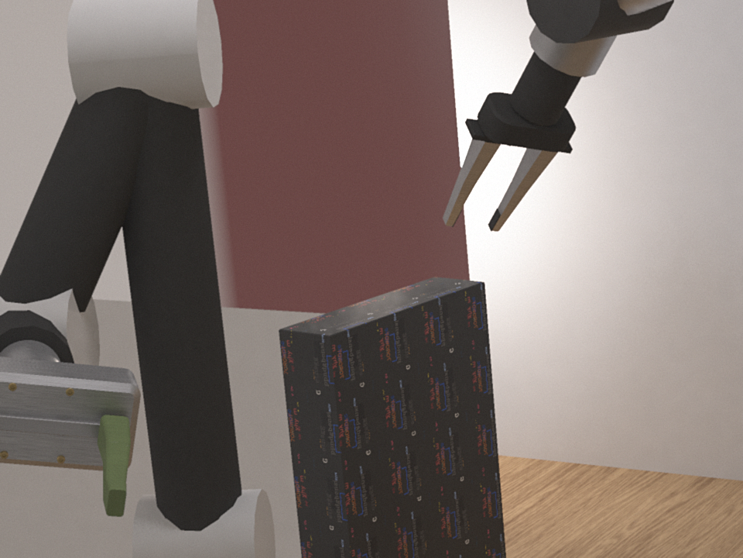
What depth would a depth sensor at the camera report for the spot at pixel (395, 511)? 1.56m from the camera.
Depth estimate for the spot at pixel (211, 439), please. I'd say 1.35m.
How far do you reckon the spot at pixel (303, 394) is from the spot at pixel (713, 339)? Approximately 0.59m.
